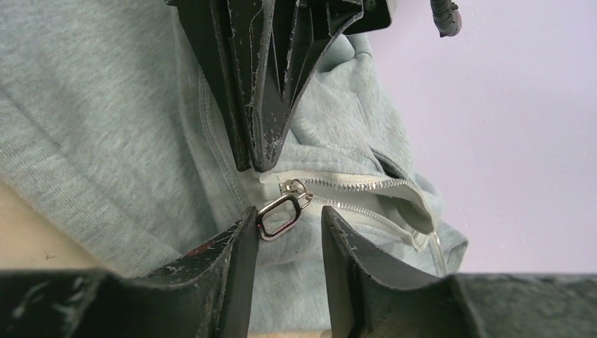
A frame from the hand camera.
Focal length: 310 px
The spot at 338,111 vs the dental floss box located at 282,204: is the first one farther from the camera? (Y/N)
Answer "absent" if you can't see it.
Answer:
absent
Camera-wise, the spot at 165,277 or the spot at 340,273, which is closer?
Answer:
The spot at 165,277.
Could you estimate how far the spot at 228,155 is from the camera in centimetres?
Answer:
About 17.4 centimeters.
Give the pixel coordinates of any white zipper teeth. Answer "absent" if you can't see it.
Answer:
359,186
